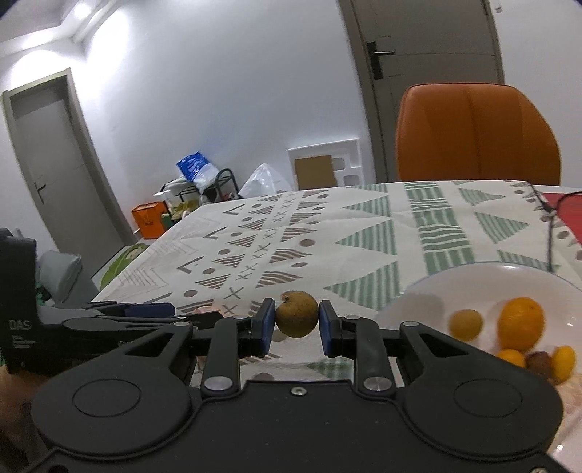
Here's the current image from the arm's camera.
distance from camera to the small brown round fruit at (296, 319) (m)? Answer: approximately 0.126 meters
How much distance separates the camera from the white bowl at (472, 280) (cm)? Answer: approximately 18.4 centimeters
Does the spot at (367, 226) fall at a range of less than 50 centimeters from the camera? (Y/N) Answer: Y
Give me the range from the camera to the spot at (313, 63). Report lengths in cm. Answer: approximately 135.4 centimeters
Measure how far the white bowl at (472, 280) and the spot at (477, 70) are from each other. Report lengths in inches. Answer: approximately 62.6 inches
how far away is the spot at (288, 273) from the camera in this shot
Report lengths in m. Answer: approximately 0.302 meters
